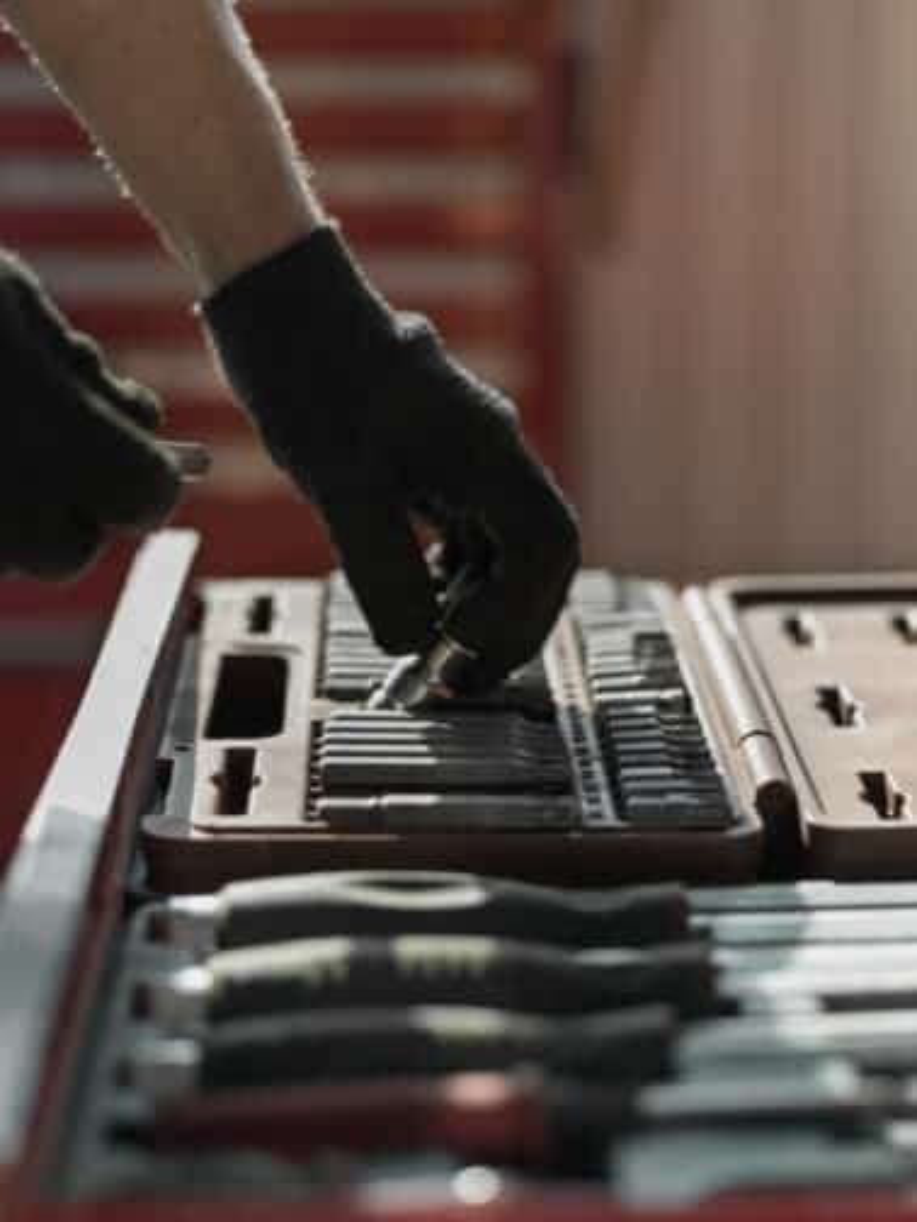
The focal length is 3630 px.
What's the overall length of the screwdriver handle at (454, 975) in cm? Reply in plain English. around 13.8 cm
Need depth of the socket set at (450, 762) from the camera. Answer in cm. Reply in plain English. Roughly 116.2 cm.
